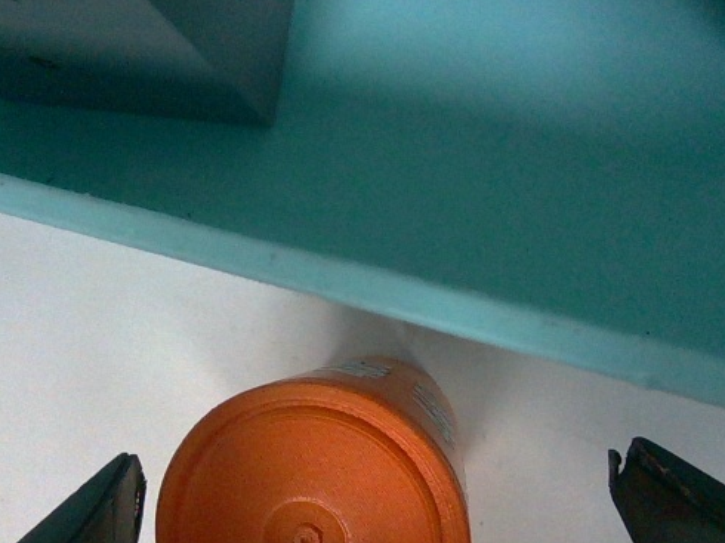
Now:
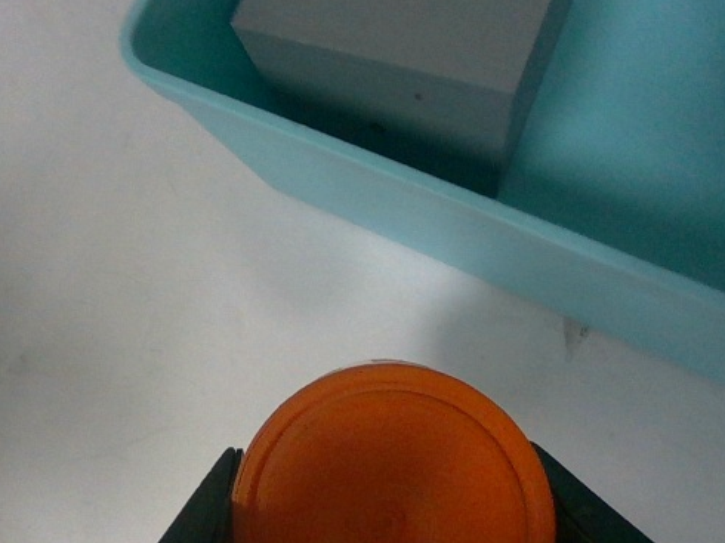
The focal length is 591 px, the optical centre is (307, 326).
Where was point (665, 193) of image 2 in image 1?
[503, 72]
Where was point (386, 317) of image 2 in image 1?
[166, 325]
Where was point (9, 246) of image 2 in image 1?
out of view
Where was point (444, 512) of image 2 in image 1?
moved
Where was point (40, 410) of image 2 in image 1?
out of view
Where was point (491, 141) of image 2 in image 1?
[177, 47]
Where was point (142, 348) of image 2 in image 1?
out of view
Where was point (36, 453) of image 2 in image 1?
out of view
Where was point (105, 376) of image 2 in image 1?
out of view
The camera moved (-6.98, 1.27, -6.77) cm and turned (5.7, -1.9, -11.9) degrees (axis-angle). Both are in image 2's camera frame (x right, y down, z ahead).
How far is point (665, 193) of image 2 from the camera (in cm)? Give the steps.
Match in image 1: (503, 72)
Lens distortion: small
With the camera's turn undone = (503, 72) rotated by (-5.7, 1.9, 11.9) degrees = (559, 182)
Parallax in x = 559 − 665 = -106 px
Pixels from centre = 559 − 307 = 252 px
Depth = (focal length × move right − pixels from centre × move ahead) ÷ parallax = (591 × (-6.98) − 252 × (-6.77)) ÷ (-106) = (-4125.18 − (-1706.04)) ÷ (-106) = -2419.14 ÷ (-106) = 22.8 cm
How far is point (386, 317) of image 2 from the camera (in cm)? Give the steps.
Match in image 1: (166, 325)
Lens distortion: small
With the camera's turn undone = (166, 325) rotated by (-5.7, 1.9, 11.9) degrees = (183, 356)
Parallax in x = 183 − 386 = -203 px
Pixels from centre = 183 − 307 = -124 px
Depth = (focal length × move right − pixels from centre × move ahead) ÷ parallax = (591 × (-6.98) − (-124) × (-6.77)) ÷ (-203) = (-4125.18 − 839.48) ÷ (-203) = -4964.66 ÷ (-203) = 24.5 cm
